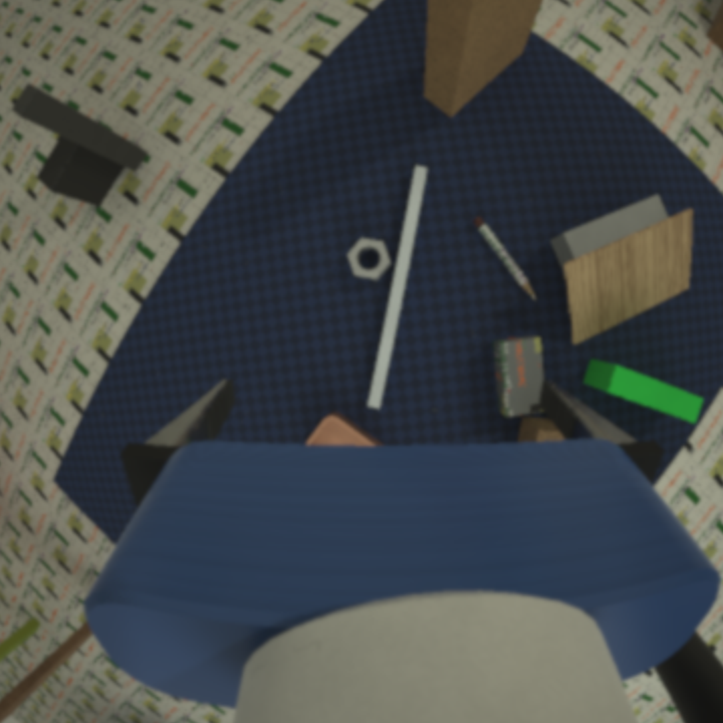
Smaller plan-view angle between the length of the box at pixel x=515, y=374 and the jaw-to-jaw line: 82 degrees
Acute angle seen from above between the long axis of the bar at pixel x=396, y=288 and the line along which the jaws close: 79 degrees
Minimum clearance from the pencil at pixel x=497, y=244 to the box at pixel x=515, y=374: 0.04 m
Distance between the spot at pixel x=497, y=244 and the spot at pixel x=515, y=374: 0.14 m
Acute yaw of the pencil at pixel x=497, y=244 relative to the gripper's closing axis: 53 degrees
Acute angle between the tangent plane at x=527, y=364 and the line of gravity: 90 degrees
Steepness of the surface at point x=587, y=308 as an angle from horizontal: 37 degrees
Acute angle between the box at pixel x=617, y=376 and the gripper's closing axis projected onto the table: 17 degrees
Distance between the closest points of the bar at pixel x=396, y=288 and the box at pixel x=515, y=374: 0.10 m
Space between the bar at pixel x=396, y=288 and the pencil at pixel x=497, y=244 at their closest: 0.06 m
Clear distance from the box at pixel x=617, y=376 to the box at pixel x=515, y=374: 0.06 m
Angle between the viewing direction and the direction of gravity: 8 degrees
